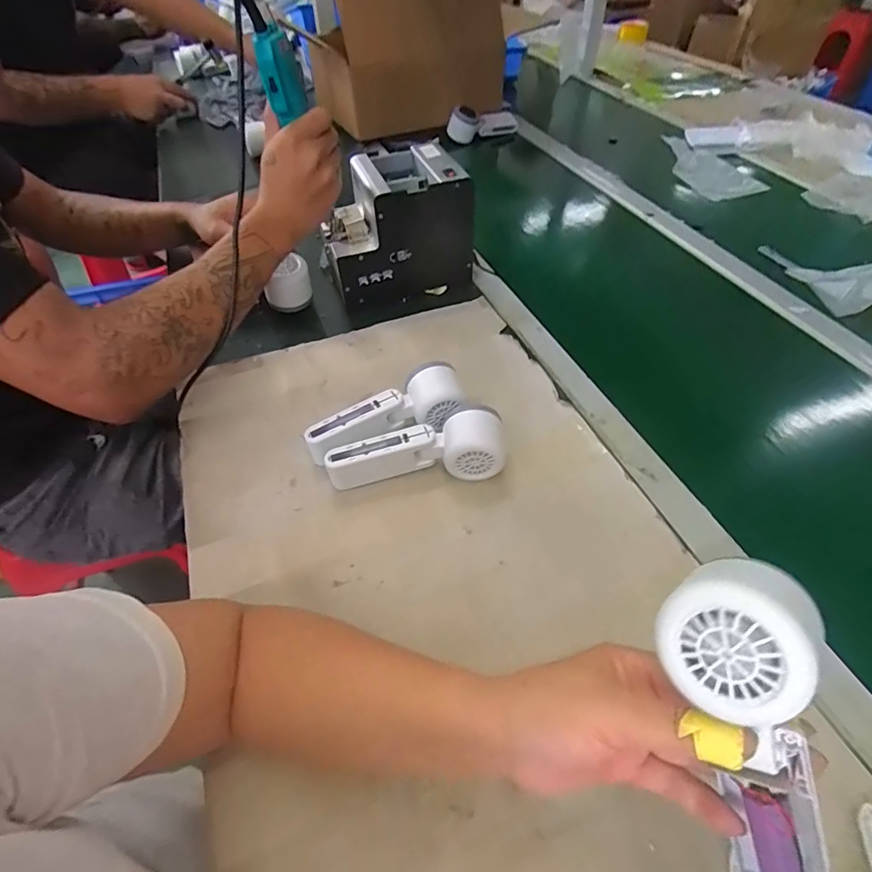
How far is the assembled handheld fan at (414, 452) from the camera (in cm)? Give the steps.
Endpoints: (325, 455), (504, 443)
True span ~ 16.9 cm
Span in pixels = sqrt((504 - 325)**2 + (455 - 443)**2) = 179 px
Focal length ~ 500 px
Distance = focal length * true span / span in pixels = 500 * 16.9 / 179 = 47.2 cm
